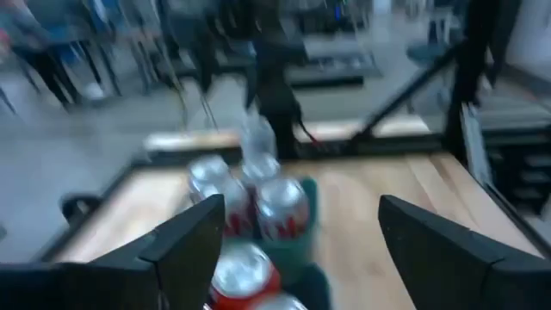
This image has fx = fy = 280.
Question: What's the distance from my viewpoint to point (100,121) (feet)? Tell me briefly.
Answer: Approximately 11.8 ft.

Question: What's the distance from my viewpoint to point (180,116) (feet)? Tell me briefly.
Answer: Approximately 11.3 ft.

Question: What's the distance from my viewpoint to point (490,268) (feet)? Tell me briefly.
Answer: Approximately 0.2 ft.

